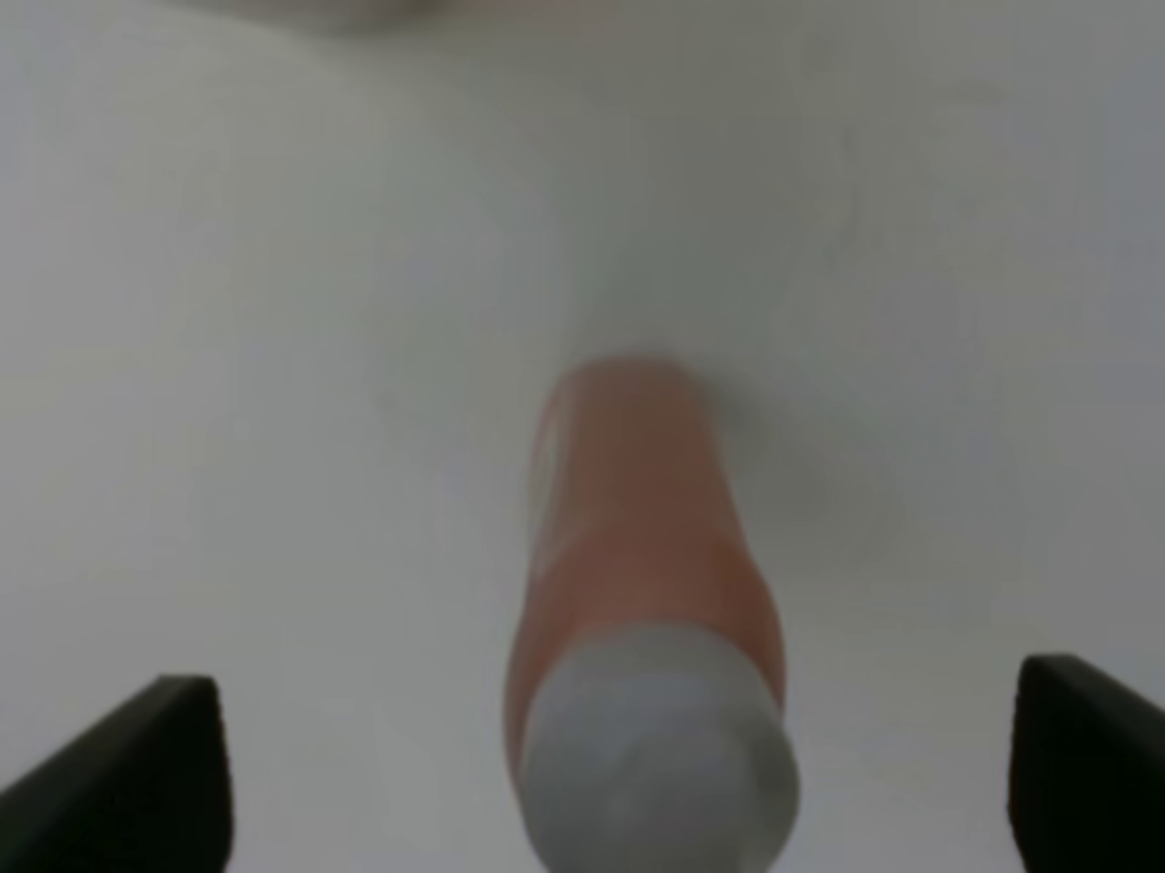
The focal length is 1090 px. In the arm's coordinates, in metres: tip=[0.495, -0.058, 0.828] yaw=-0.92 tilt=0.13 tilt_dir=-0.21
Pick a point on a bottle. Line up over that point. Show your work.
Bottle: at (639, 548)
Going straight down, the gripper lands at: (624, 724)
Gap right in the picture ≈ 0.003 m
Gap up in the picture ≈ 0.017 m
Picture right, in the arm's axes = (cos(yaw), sin(yaw)) = (cos(-0.92), sin(-0.92)) = (0.606, -0.796)
Picture up, in the arm's axes = (-sin(yaw), cos(yaw)) = (0.796, 0.606)
Move = gap right × picture right + gap up × picture up = 0.003 × (0.606, -0.796) + 0.017 × (0.796, 0.606) = (0.015, 0.008) m
Target = tip + move = (0.495, -0.058) + (0.015, 0.008) = (0.510, -0.050) m
Distance to move = √(0.015² + 0.008²) = 0.017 m
Already lined up (within 0.02 m)? 0.017 < 0.02, so yes
